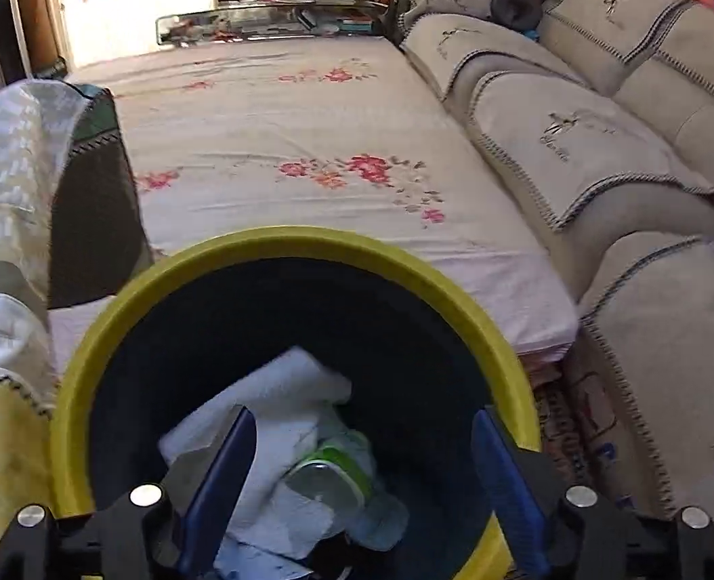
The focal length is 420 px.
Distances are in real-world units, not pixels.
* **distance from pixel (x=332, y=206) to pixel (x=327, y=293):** 78.8 centimetres
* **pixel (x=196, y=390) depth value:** 26.6 centimetres
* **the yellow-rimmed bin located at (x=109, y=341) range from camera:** 19.2 centimetres
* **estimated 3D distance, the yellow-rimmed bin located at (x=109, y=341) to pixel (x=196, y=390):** 8.7 centimetres
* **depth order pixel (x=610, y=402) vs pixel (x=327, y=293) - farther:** pixel (x=610, y=402)
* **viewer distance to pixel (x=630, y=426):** 66.8 centimetres
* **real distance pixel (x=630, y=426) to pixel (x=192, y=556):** 86.4 centimetres
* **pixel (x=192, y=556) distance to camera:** 6.0 centimetres
